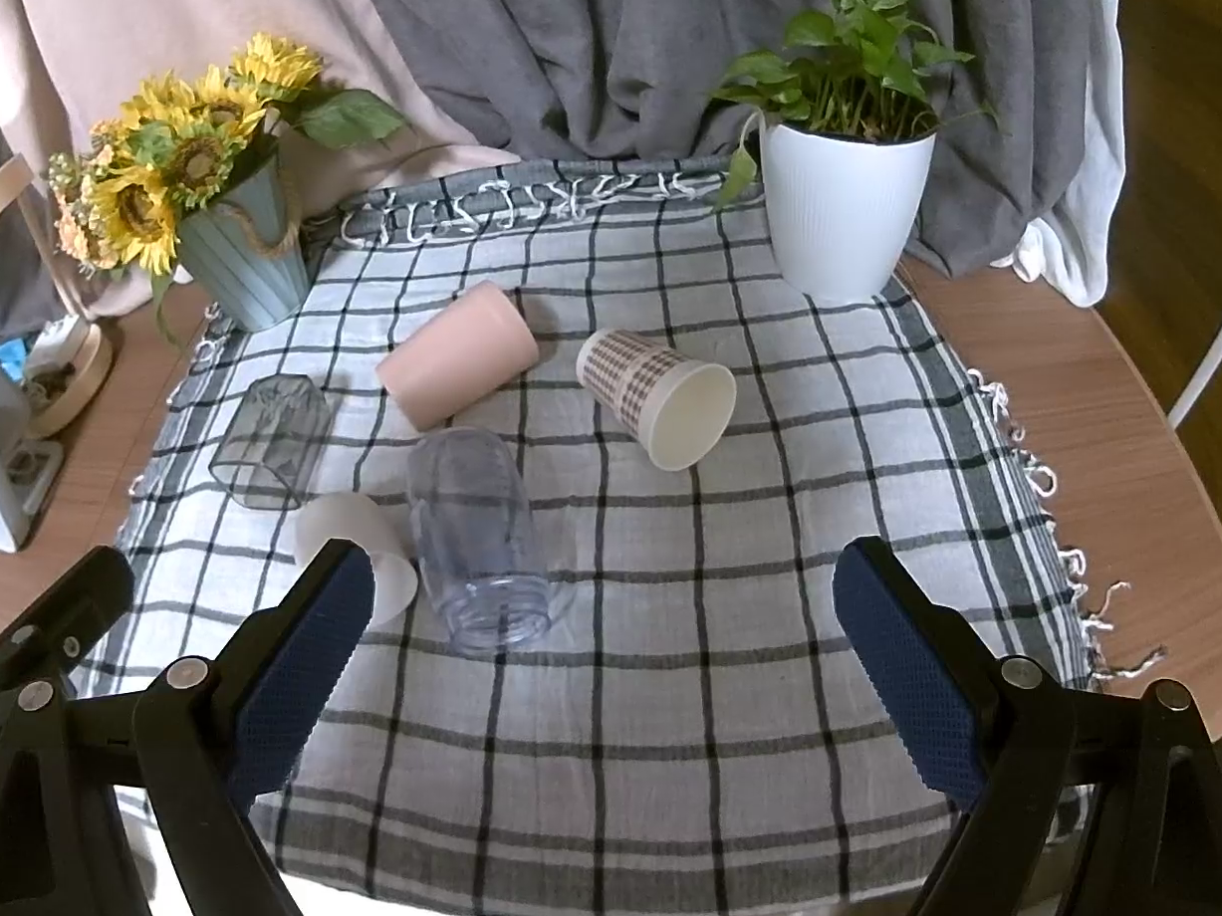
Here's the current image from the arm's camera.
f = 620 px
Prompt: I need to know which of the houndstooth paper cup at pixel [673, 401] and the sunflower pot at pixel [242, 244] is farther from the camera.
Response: sunflower pot

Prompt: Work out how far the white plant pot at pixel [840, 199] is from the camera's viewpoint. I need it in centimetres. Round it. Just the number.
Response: 41

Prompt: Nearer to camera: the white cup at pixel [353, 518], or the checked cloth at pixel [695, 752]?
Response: checked cloth

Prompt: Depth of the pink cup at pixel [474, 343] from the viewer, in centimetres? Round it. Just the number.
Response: 42

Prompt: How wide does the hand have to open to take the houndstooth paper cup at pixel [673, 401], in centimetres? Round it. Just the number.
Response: 6

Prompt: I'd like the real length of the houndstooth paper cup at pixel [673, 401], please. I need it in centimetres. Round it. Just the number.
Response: 11

